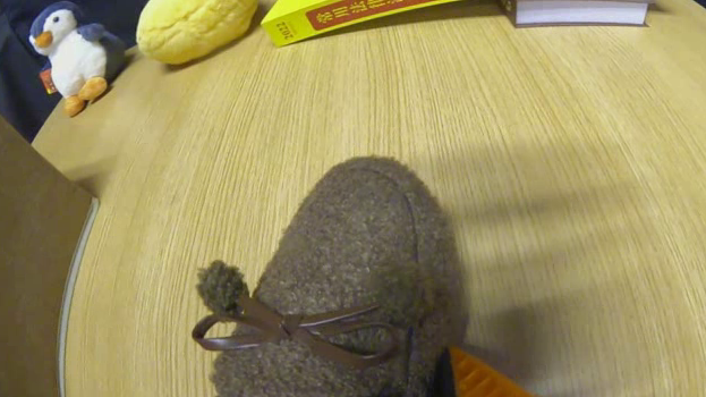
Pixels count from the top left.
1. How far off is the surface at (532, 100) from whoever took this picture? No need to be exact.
about 9 inches
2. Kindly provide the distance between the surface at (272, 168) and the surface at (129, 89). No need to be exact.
about 14 inches
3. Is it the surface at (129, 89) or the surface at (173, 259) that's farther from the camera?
the surface at (129, 89)
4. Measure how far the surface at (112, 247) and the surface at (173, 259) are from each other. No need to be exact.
about 3 inches
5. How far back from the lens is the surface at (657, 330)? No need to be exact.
about 5 inches
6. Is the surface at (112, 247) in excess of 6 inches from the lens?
yes
